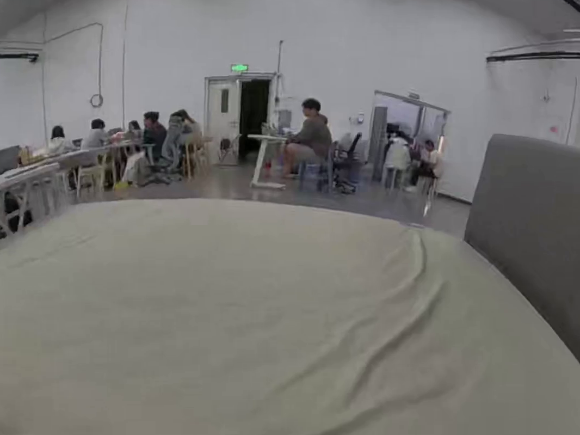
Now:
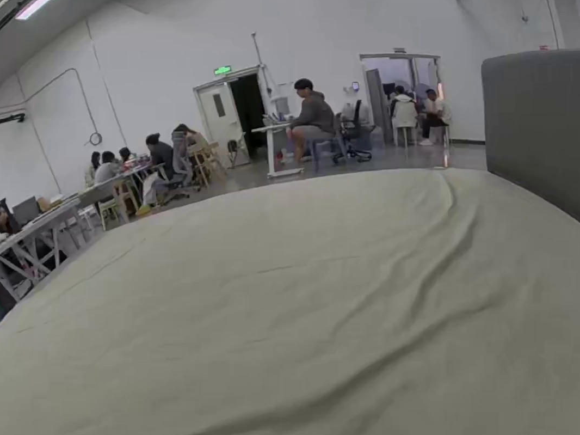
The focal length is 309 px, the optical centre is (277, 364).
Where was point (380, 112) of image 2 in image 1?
[376, 149]
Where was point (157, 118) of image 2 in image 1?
[161, 97]
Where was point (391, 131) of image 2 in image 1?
[381, 170]
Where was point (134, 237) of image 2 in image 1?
[104, 220]
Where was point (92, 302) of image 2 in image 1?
[43, 287]
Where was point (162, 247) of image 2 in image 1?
[127, 244]
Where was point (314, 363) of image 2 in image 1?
[251, 424]
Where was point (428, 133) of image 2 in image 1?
[416, 181]
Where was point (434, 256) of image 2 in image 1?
[390, 328]
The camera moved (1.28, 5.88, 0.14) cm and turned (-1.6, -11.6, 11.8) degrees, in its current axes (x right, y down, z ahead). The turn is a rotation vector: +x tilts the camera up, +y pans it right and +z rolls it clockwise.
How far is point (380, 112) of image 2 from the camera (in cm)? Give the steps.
Same point in image 1: (376, 149)
Lens distortion: too large to triangulate
Depth by eye ~ 461.2 cm
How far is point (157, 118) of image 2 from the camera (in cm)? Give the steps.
Same point in image 1: (161, 97)
Lens distortion: too large to triangulate
Depth by eye ~ 502.4 cm
